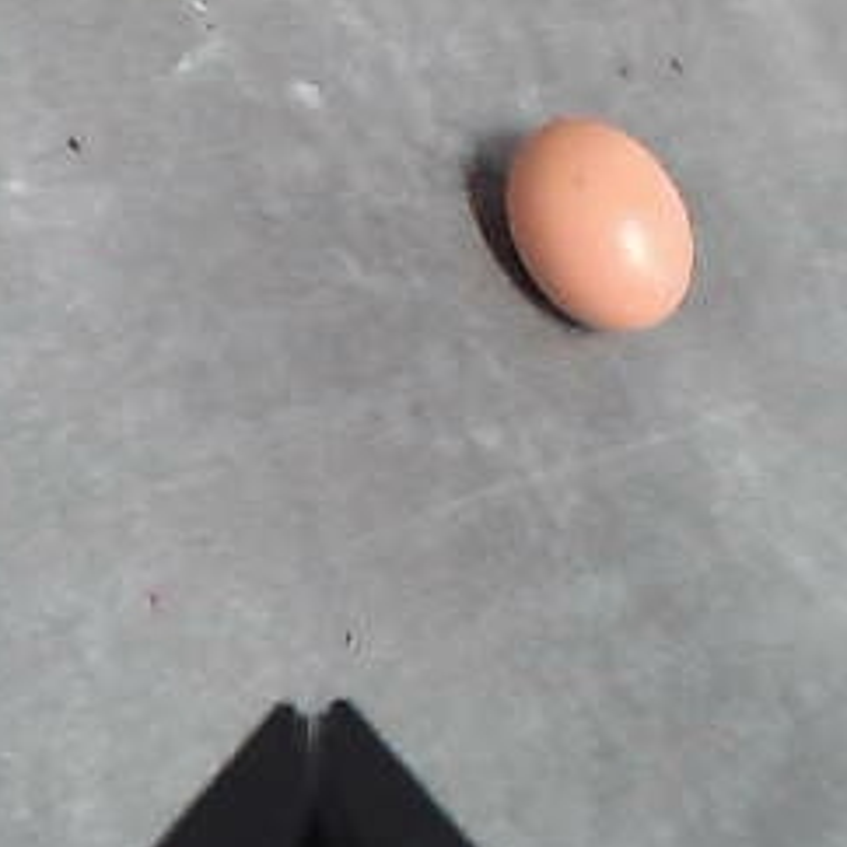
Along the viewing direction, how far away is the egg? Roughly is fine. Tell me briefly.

About 0.41 metres from the camera.

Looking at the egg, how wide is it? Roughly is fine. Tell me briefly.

I'd put it at 0.05 metres.

